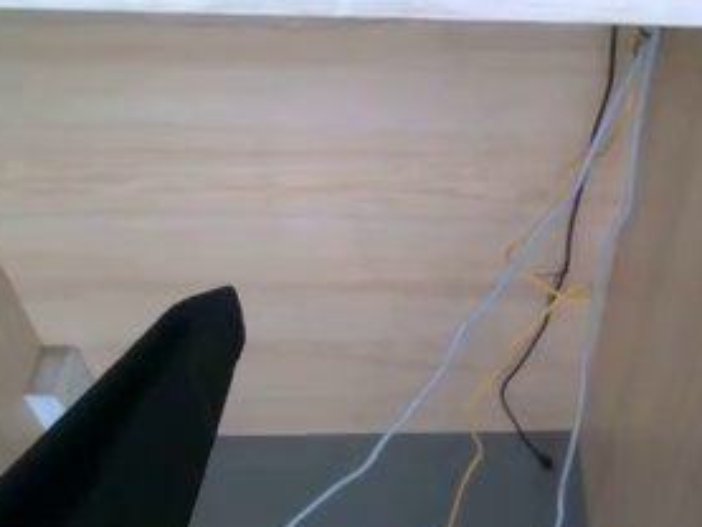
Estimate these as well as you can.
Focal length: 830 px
When the spot at pixel 396,419 and the spot at pixel 54,249 are compared by camera distance, the farther is the spot at pixel 396,419.
The distance between the camera and the spot at pixel 282,209 comes out to 41.0 in.
The camera is separated from the spot at pixel 366,421 by 51.0 in.
Comparing the spot at pixel 79,307 and the spot at pixel 675,79, the smaller distance from the camera belongs to the spot at pixel 675,79.
From where the picture was taken, the spot at pixel 457,224 is about 40.3 in away.
